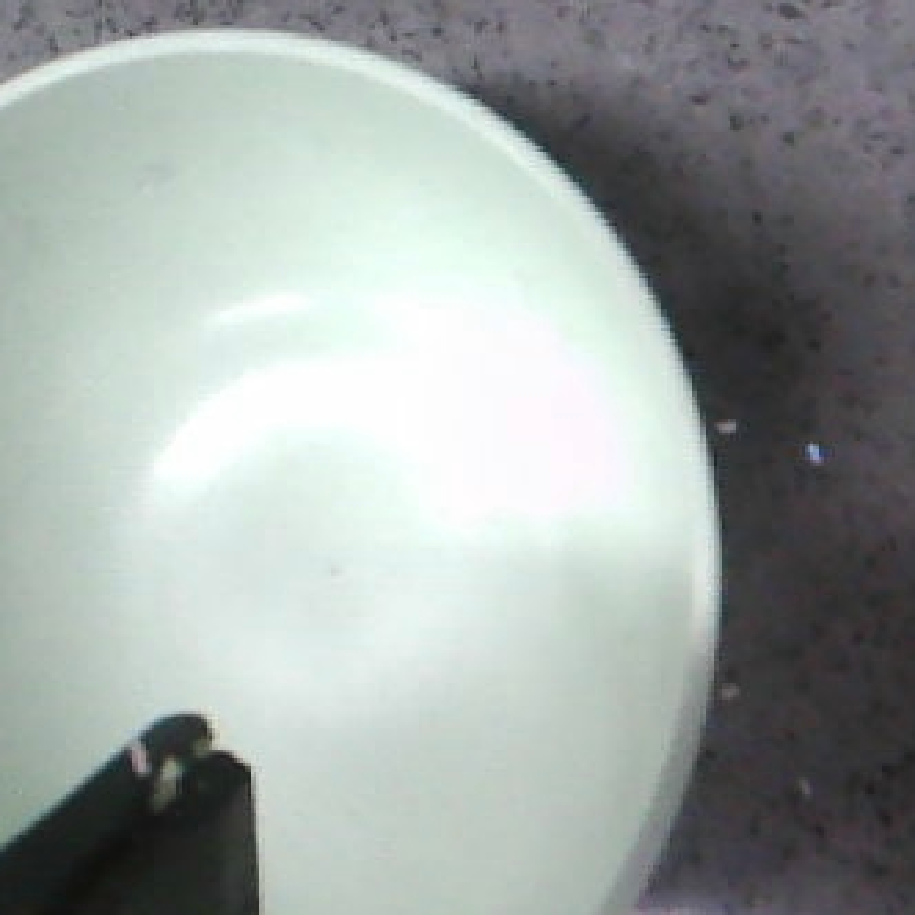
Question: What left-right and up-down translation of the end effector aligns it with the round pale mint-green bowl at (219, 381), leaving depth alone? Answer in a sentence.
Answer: To aim the arm at the round pale mint-green bowl, jog it 2.5 inches to the left and 0.0 inches up.

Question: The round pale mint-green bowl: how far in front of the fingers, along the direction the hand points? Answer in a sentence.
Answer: Looking down the gripper's axis, the fingertips are behind the round pale mint-green bowl by 4.4 inches.

